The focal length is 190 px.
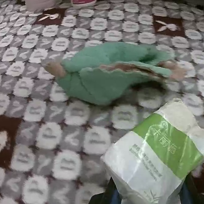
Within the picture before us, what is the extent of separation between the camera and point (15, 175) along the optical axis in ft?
0.502

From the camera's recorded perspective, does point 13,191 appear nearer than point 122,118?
Yes

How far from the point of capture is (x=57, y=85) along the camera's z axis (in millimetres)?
216

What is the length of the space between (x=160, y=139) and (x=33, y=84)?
168 millimetres

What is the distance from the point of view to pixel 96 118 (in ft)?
0.610

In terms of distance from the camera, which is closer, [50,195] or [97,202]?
[97,202]

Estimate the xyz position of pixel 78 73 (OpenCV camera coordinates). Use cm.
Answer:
(-2.2, -2.7, 17.3)

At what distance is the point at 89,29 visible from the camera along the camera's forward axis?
0.277 meters

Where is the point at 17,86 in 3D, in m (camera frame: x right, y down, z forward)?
(-0.106, -0.023, 0.217)

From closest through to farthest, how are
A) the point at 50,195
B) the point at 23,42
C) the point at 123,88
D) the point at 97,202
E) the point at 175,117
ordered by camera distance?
1. the point at 97,202
2. the point at 175,117
3. the point at 50,195
4. the point at 123,88
5. the point at 23,42

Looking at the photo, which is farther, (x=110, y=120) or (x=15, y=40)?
(x=15, y=40)

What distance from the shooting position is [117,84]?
174 mm

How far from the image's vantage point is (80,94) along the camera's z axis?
0.616ft

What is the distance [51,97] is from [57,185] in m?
0.098

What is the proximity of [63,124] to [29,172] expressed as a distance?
57mm

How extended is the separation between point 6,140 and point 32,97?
0.056m

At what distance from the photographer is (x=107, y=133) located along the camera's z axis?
174mm

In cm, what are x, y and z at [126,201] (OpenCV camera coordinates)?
(1.6, 7.8, 13.3)

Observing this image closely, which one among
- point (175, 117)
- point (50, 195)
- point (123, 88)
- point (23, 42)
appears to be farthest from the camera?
point (23, 42)

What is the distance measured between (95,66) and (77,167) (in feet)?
0.293

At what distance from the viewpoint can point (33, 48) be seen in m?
0.256

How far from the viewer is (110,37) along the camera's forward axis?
0.871 feet

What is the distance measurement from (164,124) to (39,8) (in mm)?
339
